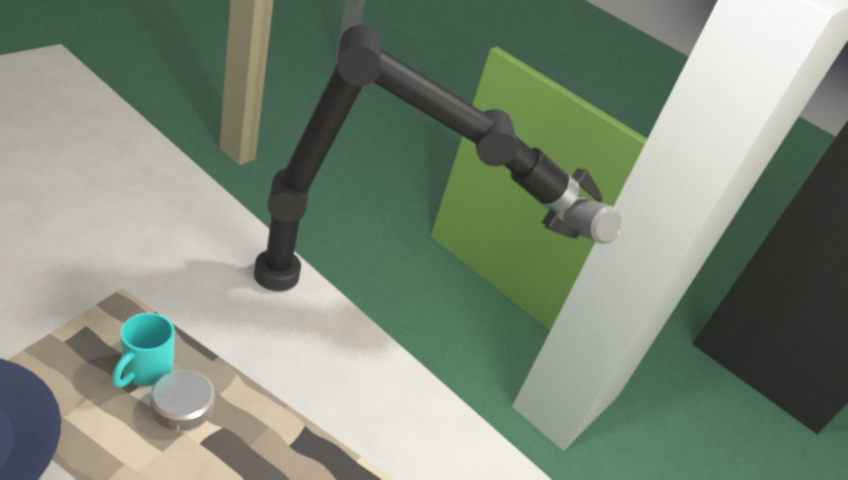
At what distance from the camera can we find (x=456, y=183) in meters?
2.702

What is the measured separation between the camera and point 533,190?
114.8 centimetres

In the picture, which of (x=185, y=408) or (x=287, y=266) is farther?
(x=287, y=266)

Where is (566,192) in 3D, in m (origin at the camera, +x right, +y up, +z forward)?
(0.220, 0.073, 1.158)

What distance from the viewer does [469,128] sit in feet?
3.531

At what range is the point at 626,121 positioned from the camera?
4.036m

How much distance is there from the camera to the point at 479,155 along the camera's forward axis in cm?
109.2

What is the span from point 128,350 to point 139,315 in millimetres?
58

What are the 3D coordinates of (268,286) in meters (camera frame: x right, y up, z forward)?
(-0.261, -0.078, 1.260)

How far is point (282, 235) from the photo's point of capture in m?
1.209

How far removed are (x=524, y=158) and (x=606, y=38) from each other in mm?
4066

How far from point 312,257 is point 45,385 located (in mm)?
1654

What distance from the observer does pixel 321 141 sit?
1095mm

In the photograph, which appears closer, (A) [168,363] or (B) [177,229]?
(A) [168,363]

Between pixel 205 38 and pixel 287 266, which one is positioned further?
pixel 205 38

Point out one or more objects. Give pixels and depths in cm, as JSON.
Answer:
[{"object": "can", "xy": [182, 400], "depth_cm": 102.8}]

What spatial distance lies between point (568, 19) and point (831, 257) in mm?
3048

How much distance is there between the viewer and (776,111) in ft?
5.064
